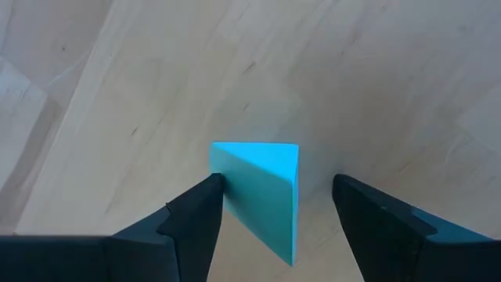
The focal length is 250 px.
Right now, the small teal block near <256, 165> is 2.0cm from the gripper tips.
